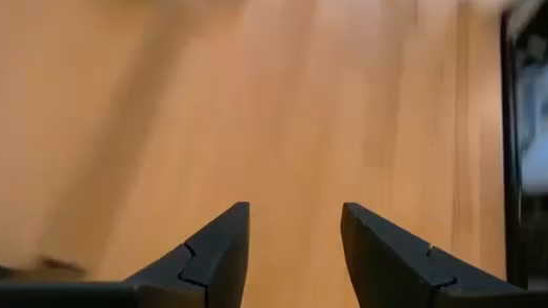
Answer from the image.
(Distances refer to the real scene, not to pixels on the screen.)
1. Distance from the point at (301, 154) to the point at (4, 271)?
About 29.2cm
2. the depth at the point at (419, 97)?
About 48.0cm
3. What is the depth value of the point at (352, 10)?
About 48.4cm
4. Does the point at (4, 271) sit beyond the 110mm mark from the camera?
Yes
